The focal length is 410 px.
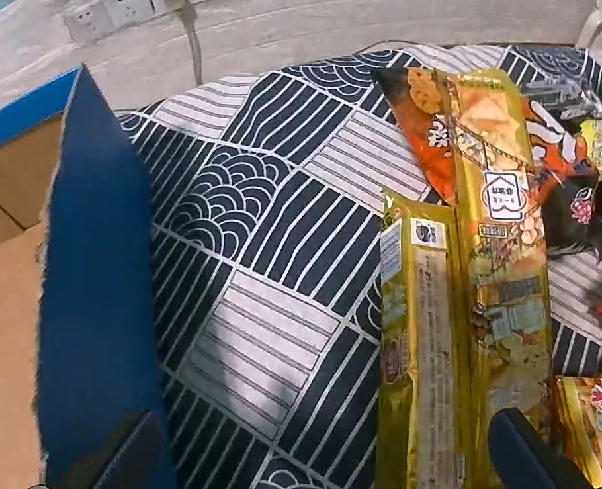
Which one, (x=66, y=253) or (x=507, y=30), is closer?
(x=66, y=253)

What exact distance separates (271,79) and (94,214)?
0.18 metres

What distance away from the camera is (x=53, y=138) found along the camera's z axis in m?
0.23

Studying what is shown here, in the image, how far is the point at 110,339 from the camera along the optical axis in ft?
0.52

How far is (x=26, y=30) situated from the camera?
22.76 inches

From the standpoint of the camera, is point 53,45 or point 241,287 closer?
point 241,287

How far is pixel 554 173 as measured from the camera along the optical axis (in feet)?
0.60

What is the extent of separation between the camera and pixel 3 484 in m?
0.18

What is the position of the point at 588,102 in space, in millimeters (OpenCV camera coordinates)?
(238, -129, 265)

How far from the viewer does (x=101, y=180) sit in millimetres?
190

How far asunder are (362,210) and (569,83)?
0.22 m

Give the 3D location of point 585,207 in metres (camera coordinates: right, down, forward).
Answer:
(0.138, -0.022, 0.162)

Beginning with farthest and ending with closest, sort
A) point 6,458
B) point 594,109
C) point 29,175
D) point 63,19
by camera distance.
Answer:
1. point 63,19
2. point 594,109
3. point 29,175
4. point 6,458

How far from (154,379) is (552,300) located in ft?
0.78

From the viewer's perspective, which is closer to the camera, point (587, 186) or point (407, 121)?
point (587, 186)

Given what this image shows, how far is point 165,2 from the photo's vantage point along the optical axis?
0.64 meters

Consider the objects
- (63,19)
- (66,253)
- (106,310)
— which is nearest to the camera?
(66,253)

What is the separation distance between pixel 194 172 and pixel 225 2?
57.6 centimetres

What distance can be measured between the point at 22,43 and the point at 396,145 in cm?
78.5

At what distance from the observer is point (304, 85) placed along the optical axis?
0.950 ft

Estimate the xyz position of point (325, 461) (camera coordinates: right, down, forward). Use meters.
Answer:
(0.011, 0.102, 0.172)

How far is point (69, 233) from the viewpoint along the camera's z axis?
0.14 metres

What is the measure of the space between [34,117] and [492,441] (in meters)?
0.29
